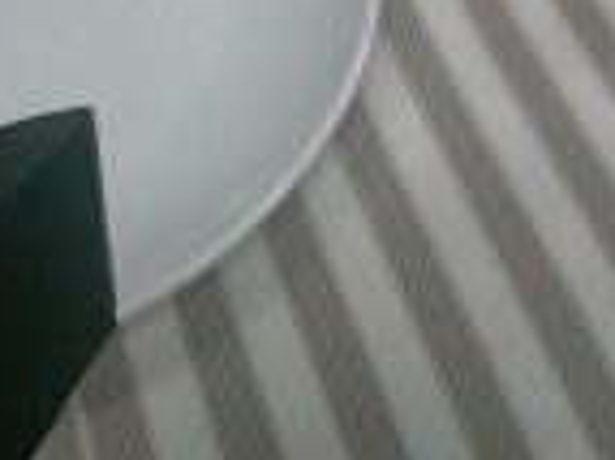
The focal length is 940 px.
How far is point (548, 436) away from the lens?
18.7cm

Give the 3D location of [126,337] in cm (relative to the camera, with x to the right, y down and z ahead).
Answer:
(-3.6, 2.1, 20.5)

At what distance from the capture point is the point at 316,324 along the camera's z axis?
0.662 feet

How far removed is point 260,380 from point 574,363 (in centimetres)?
6.5

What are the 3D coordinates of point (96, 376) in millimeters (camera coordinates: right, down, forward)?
(-41, 29, 202)

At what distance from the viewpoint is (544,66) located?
0.225 metres

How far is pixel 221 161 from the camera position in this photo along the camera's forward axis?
0.212m

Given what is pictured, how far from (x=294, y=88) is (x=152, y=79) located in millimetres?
37

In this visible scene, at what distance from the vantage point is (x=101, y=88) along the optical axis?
0.752 feet

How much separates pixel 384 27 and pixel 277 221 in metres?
0.060

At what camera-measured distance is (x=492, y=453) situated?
0.187m

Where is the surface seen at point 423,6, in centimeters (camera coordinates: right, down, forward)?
(3.0, -5.8, 23.7)

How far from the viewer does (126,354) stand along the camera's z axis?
0.203 metres

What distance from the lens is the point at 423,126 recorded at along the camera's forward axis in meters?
0.221

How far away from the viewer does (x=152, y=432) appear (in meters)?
0.196
